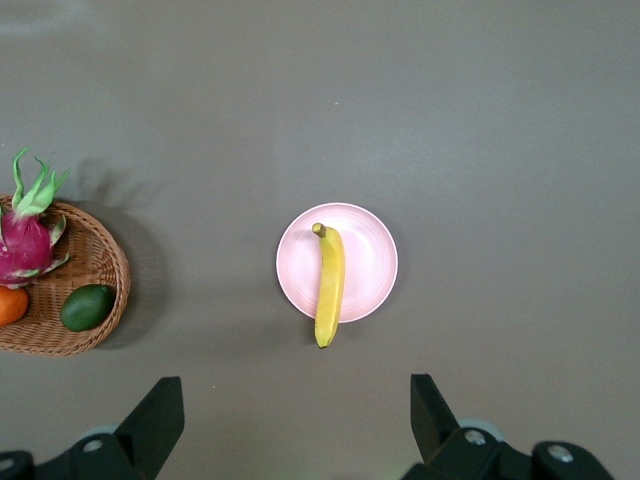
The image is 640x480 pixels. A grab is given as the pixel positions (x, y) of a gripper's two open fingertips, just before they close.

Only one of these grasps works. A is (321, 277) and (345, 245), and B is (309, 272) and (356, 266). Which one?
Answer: B

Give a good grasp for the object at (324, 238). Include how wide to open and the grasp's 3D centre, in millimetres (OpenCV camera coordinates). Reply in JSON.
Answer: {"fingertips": [[313, 283], [350, 282]], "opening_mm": 58, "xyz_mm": [15, 65, 619]}

